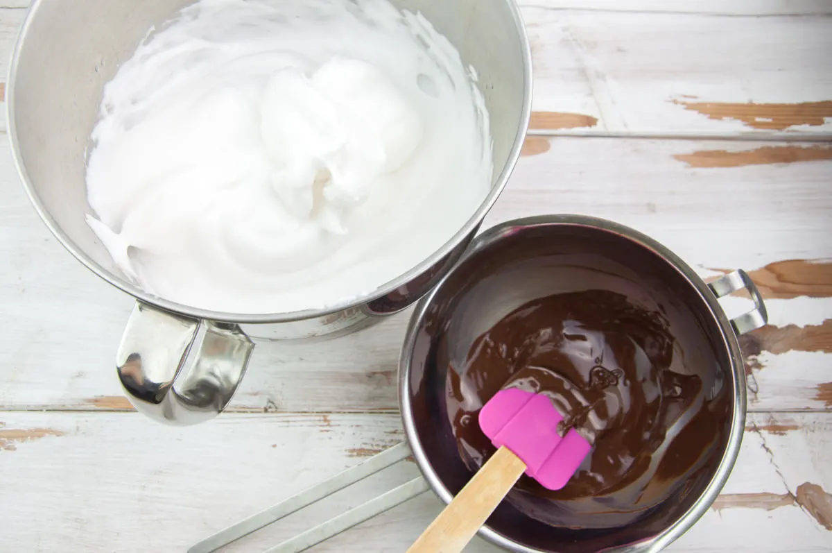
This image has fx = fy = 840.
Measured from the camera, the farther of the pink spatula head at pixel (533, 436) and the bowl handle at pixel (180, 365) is the pink spatula head.
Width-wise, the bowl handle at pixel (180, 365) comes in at 4.9 centimetres.
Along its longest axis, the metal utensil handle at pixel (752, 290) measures 2.8 centimetres.
